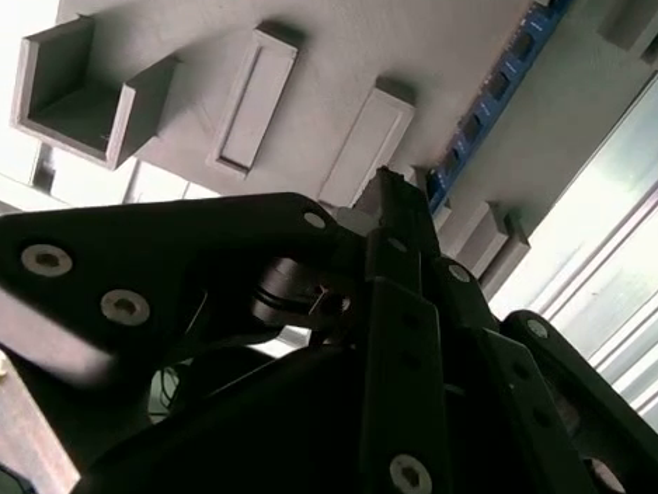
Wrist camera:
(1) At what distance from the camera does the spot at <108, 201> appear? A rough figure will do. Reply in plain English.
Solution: That's 26 cm.
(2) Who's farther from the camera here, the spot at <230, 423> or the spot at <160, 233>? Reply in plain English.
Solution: I'd go with the spot at <160, 233>.
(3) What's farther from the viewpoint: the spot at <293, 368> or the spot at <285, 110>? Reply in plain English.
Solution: The spot at <285, 110> sits farther back.
